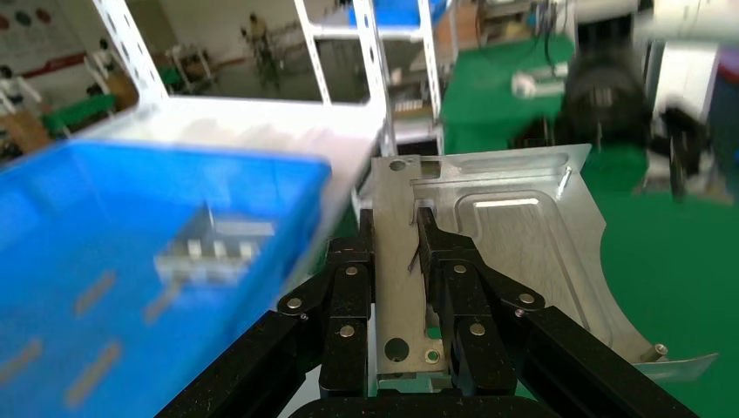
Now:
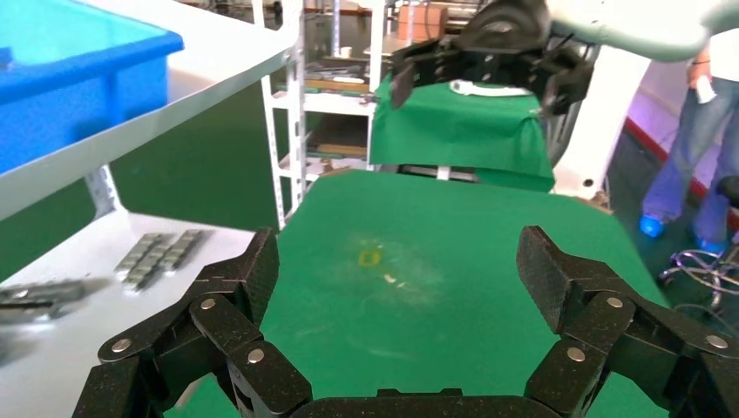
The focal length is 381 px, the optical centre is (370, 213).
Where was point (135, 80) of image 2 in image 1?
[306, 202]
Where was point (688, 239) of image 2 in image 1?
out of view
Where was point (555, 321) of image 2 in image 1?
on the gripper
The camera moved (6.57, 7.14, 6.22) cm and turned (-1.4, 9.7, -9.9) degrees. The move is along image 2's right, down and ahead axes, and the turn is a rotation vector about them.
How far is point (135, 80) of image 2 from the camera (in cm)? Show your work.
In image 1: (306, 202)
Lens distortion: small
Without the rotation = (306, 202) rotated by (1.4, -9.7, 9.9) degrees = (241, 175)
Shift in x = 241 - 135 = 106 px
Pixels from centre = 241 - 370 = -129 px
Depth = (focal length * move right - pixels from centre * move ahead) / shift = (381 * 6.57 - (-129) * 6.22) / 106 = (2503.17 - (-802.38)) / 106 = 3305.55 / 106 = 31.2 cm
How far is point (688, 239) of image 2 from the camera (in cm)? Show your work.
In image 1: out of view, so can't triangulate
Depth by eye: about 213.8 cm
